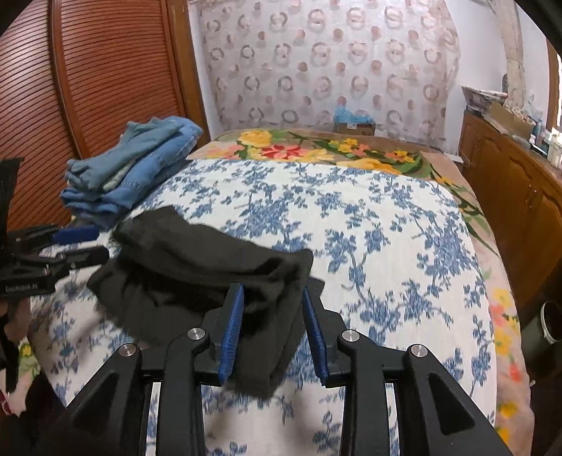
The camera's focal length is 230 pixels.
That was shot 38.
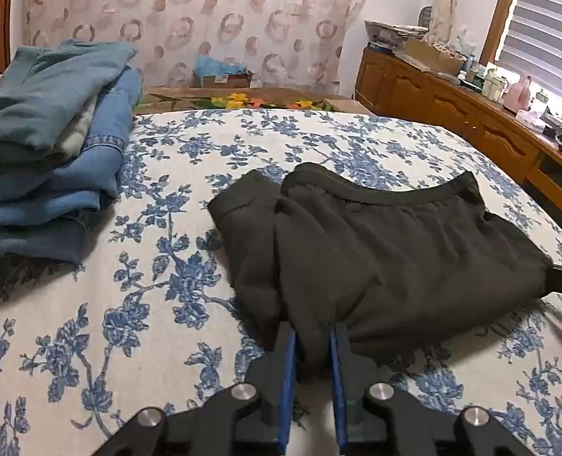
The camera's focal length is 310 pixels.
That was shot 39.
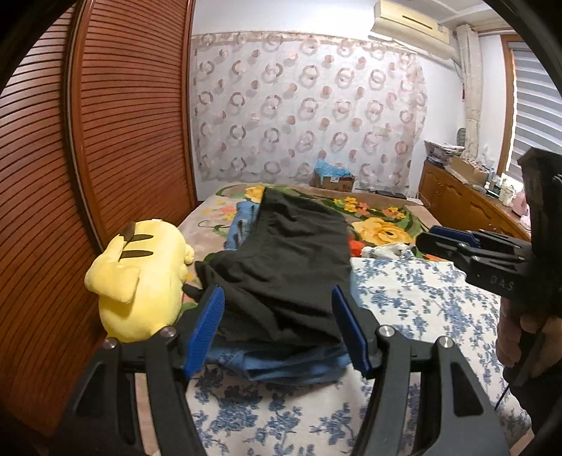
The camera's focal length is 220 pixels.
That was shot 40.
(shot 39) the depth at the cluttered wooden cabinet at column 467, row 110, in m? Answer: 1.27 m
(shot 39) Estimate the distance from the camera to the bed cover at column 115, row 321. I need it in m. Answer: 0.14 m
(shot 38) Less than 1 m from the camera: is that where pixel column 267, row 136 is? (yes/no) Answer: no
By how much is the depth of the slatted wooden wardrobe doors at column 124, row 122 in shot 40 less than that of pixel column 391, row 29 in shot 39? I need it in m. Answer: 1.17 m
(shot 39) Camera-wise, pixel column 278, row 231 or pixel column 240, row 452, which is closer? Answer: pixel column 240, row 452
